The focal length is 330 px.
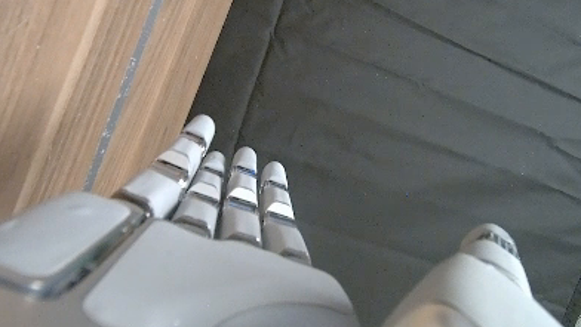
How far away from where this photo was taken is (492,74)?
0.609 meters

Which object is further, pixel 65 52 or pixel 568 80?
pixel 568 80

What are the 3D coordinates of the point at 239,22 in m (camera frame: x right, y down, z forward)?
(-0.087, -0.220, 0.555)

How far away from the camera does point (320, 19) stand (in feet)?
1.865

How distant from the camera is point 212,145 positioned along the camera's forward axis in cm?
57.0

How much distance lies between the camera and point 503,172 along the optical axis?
2.064 feet

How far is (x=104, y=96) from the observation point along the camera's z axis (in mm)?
268

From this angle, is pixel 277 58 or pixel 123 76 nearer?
pixel 123 76

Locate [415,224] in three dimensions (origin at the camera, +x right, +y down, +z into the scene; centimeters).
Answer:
(23.5, 10.5, 62.2)

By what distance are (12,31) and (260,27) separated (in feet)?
1.432

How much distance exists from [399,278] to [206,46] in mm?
514

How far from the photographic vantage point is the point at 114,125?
0.304 m

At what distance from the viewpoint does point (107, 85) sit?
0.265 meters

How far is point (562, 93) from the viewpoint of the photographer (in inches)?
24.64

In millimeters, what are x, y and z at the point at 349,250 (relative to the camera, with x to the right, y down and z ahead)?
(109, 150, 615)

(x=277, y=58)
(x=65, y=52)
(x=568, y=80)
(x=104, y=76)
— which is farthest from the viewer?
(x=568, y=80)

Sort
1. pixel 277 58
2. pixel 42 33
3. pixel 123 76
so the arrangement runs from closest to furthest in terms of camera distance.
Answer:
1. pixel 42 33
2. pixel 123 76
3. pixel 277 58

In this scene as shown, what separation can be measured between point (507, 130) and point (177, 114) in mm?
591

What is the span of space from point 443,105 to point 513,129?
145 millimetres

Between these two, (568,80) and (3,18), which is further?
(568,80)

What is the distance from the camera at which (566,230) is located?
0.655 metres

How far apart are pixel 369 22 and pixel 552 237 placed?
527 millimetres

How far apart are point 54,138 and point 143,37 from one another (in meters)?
0.117
